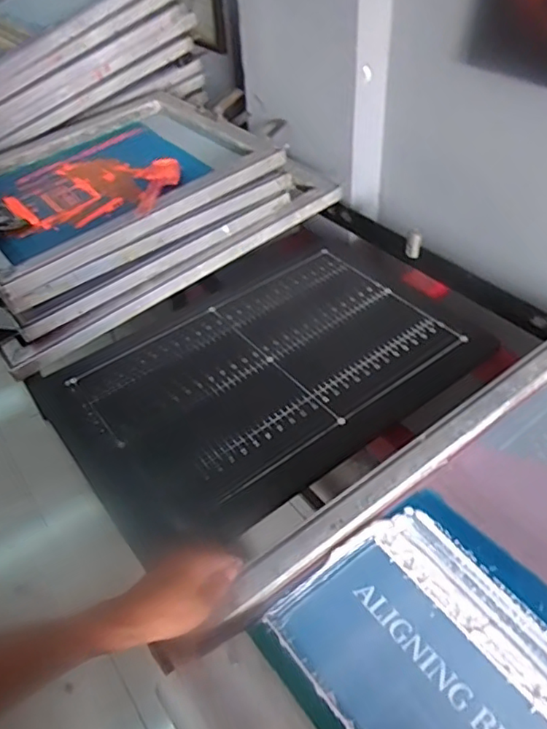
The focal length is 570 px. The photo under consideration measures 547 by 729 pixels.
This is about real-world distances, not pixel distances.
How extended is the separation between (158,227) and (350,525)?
0.532 m

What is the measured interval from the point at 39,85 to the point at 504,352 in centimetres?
96.5

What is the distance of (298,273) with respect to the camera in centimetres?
101.5

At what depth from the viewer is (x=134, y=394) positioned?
2.734ft

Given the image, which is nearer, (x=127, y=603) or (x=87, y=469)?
(x=127, y=603)

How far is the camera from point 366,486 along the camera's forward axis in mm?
662

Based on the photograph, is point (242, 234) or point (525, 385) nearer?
point (525, 385)

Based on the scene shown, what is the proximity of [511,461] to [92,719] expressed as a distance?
1.078m

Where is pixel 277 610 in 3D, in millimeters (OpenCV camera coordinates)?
(4, 254, 592)

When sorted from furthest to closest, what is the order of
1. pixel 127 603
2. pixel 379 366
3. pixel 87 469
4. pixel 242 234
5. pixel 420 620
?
pixel 242 234, pixel 379 366, pixel 87 469, pixel 420 620, pixel 127 603

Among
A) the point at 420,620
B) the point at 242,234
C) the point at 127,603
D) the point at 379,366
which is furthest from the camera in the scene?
the point at 242,234

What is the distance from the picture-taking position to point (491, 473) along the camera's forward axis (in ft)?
2.284

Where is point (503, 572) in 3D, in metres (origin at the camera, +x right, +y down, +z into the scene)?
(0.244, 0.221, 0.608)

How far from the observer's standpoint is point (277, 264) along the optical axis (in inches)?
40.86

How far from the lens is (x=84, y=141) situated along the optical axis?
110.4 centimetres

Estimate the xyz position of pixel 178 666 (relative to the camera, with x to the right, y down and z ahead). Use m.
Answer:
(-0.086, 0.272, 0.516)

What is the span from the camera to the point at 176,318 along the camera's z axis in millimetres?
937

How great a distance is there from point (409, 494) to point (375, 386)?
0.588 feet

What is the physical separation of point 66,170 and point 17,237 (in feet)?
0.662

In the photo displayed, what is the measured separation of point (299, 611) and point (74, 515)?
1.276 m

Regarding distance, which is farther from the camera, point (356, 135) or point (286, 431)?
point (356, 135)

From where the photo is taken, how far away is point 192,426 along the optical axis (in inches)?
31.11

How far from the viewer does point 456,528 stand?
25.58 inches
